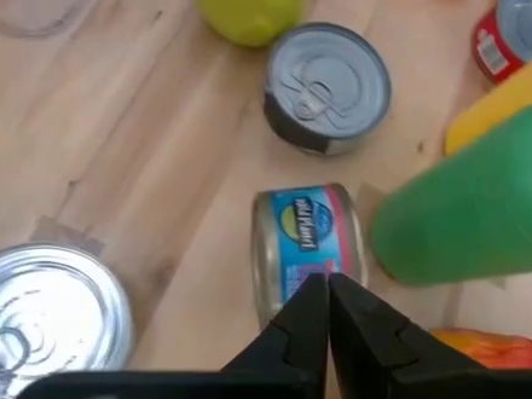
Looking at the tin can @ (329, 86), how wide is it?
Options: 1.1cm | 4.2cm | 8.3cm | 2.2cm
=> 8.3cm
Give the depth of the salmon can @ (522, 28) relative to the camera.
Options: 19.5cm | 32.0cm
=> 32.0cm
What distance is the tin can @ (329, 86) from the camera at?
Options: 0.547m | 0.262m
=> 0.262m
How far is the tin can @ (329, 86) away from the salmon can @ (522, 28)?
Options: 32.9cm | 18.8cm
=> 18.8cm
